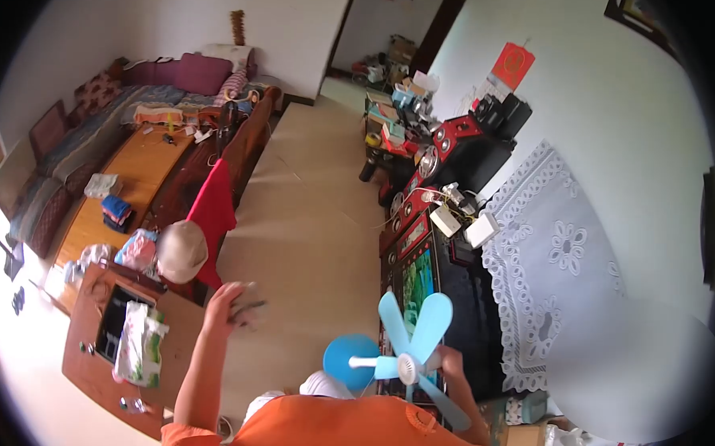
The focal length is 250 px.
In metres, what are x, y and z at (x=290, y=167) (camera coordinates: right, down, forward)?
(-0.524, -0.439, 1.859)

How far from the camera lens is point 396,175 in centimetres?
183.4

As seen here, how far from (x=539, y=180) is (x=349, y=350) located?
1146 millimetres

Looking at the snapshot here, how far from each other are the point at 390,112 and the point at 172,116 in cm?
195.5

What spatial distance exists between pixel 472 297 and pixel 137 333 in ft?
4.79

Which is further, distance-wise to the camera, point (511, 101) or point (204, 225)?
point (511, 101)

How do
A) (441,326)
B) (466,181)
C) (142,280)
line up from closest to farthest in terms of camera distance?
(441,326) < (142,280) < (466,181)

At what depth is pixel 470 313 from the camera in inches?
41.71

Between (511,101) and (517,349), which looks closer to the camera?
(517,349)

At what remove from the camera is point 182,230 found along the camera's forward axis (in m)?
0.64

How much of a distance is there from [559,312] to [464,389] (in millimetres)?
565

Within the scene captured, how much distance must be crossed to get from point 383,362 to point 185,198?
1.53m

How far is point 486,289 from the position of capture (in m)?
1.02

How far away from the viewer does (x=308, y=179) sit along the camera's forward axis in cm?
185.4

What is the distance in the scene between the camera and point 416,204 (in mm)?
1371

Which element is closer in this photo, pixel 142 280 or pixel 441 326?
pixel 441 326

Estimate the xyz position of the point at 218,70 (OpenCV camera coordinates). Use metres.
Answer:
(-1.225, -1.382, 1.621)

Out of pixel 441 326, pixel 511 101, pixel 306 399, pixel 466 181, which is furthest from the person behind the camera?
pixel 466 181

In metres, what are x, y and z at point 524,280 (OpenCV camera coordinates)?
(0.710, 0.236, 0.845)

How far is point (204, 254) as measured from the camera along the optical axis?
73.5cm

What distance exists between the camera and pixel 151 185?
3.973 feet

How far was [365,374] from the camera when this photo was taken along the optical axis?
99.7 centimetres

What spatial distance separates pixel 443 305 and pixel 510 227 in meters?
0.81
